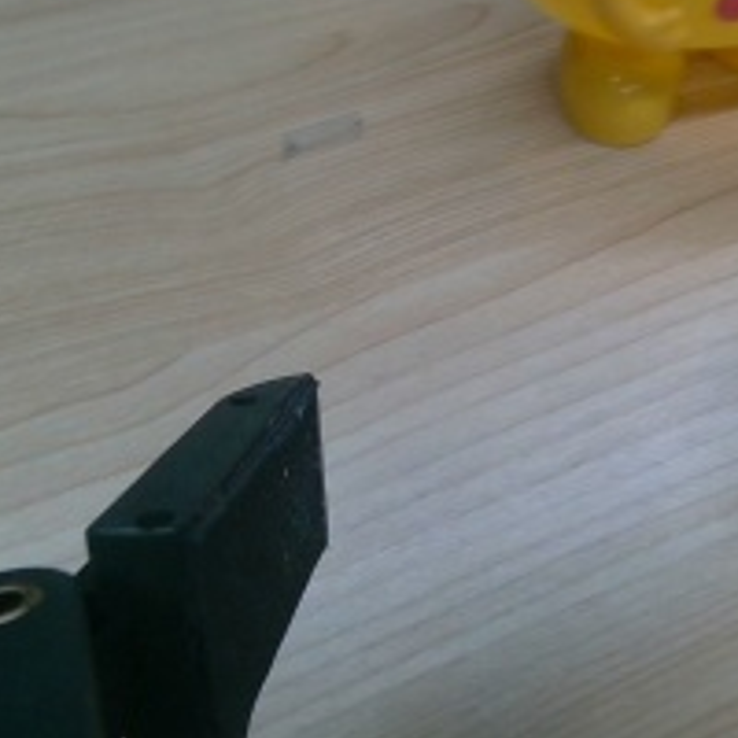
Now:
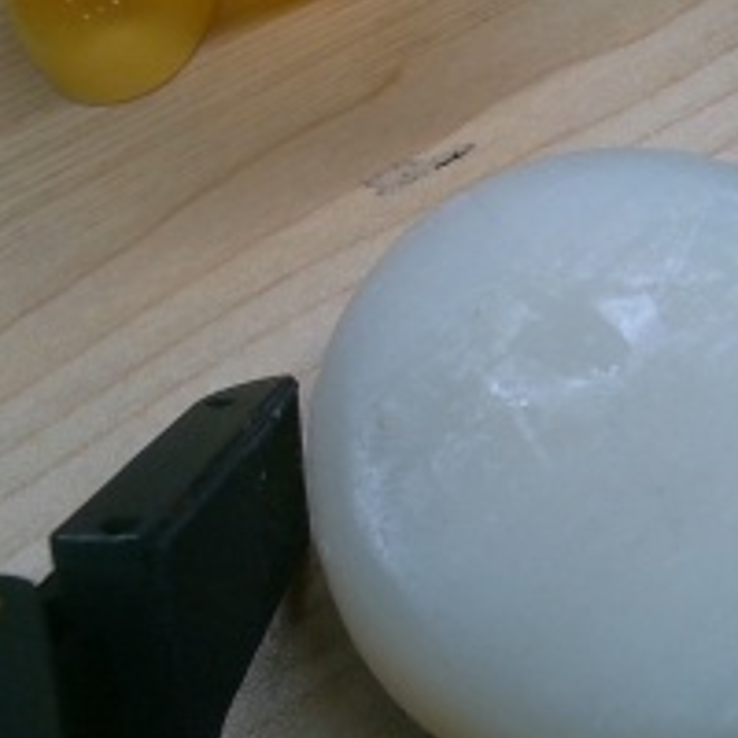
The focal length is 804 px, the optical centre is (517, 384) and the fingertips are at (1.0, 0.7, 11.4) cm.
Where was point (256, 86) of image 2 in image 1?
[709, 153]
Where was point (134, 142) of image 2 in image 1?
[632, 172]
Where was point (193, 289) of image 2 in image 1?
[683, 267]
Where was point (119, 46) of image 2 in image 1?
[636, 111]
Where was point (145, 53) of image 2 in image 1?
[648, 118]
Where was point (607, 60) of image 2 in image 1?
out of view
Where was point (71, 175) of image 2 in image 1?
[593, 185]
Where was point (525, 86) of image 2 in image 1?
out of view
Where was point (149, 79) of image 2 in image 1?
[643, 135]
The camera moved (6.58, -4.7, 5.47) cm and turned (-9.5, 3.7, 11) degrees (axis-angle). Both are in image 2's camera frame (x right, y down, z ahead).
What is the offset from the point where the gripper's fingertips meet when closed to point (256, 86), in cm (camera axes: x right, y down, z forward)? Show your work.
In image 1: (709, 153)
Lens distortion: small
Without the rotation = (709, 153) rotated by (9.5, -3.7, -11) degrees = (603, -26)
Parallax in x = 603 − 256 = 347 px
Pixels from centre = 603 − 517 = 86 px
Depth = (focal length × move right − pixels from centre × move ahead) / parallax = (804 × 6.58 − 86 × 5.47) / 347 = (5290.32 − 470.42) / 347 = 4819.9 / 347 = 13.9 cm
Right of the camera = (x − centre x) × depth / focal length = (256 − 517) × 13.9 / 804 = -4.5 cm
Down from the camera = (y − centre y) × depth / focal length = (86 − 384) × 13.9 / 804 = -5.2 cm
Offset = (right, down, depth) − fingertips = (-4.5, -5.2, 13.9) − (1.0, 0.7, 11.4) = (-5.5, -5.9, 2.5) cm
Would the fingertips close on that exact spot? no
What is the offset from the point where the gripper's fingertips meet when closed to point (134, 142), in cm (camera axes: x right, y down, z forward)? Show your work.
In image 1: (632, 172)
Lens distortion: small
Without the rotation = (632, 172) rotated by (9.5, -3.7, -11) degrees = (527, 9)
Parallax in x = 527 − 134 = 393 px
Pixels from centre = 527 − 517 = 10 px
Depth = (focal length × move right − pixels from centre × move ahead) / parallax = (804 × 6.58 − 10 × 5.47) / 393 = (5290.32 − 54.7) / 393 = 5235.62 / 393 = 13.3 cm
Right of the camera = (x − centre x) × depth / focal length = (134 − 517) × 13.3 / 804 = -6.3 cm
Down from the camera = (y − centre y) × depth / focal length = (142 − 384) × 13.3 / 804 = -4.0 cm
Offset = (right, down, depth) − fingertips = (-6.3, -4.0, 13.3) − (1.0, 0.7, 11.4) = (-7.3, -4.7, 1.9) cm
Would the fingertips close on that exact spot? no
